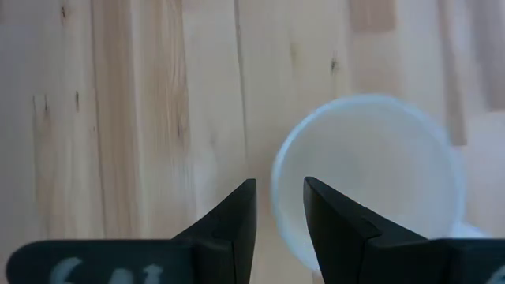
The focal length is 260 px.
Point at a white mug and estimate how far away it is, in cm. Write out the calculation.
Pixel: (367, 144)
Edges: (271, 196), (459, 157)
Apparent size = √((459 - 271)² + (196 - 157)²) = 192 px
True size ≈ 15.3 cm
Distance = focal length × true size / apparent size = 260 × 15.3 / 192 = 20.7 cm
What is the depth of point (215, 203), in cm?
20.1
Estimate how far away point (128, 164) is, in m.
0.204
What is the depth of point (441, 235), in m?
0.197
